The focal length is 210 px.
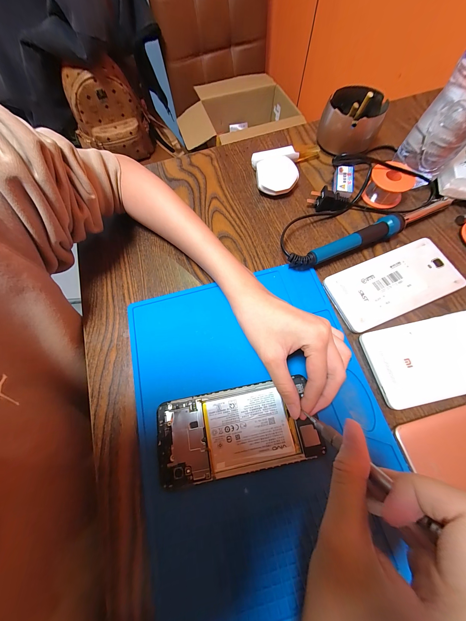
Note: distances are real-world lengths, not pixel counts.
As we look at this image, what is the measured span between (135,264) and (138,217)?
59 millimetres

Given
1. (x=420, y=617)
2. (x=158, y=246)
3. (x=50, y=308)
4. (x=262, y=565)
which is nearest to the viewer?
(x=420, y=617)

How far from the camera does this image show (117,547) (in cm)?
17.4

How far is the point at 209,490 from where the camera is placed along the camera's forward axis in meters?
0.18

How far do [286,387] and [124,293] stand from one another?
0.22 m

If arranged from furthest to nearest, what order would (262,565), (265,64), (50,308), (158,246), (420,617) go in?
(265,64)
(158,246)
(50,308)
(262,565)
(420,617)

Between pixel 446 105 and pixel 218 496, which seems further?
pixel 446 105

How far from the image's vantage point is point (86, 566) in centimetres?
20.1

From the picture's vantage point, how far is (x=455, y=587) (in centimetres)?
7.3

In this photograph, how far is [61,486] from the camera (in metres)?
0.21

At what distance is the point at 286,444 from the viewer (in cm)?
18.7

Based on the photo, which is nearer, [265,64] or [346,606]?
[346,606]

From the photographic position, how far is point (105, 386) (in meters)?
0.22

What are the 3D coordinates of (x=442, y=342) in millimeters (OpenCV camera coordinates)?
(218, 33, 215)

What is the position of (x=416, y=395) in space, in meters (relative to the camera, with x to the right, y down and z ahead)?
(0.174, 0.081, 0.197)

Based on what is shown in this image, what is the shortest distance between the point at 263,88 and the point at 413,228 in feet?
2.75

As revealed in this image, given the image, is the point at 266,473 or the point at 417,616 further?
the point at 266,473

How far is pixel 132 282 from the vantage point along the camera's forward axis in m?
0.26

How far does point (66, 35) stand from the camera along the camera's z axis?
51.2 centimetres

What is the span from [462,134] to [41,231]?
454 mm

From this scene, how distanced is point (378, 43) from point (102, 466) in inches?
65.40

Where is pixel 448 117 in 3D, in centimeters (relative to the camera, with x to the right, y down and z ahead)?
(23.5, -21.1, 22.7)

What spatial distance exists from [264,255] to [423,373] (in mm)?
208
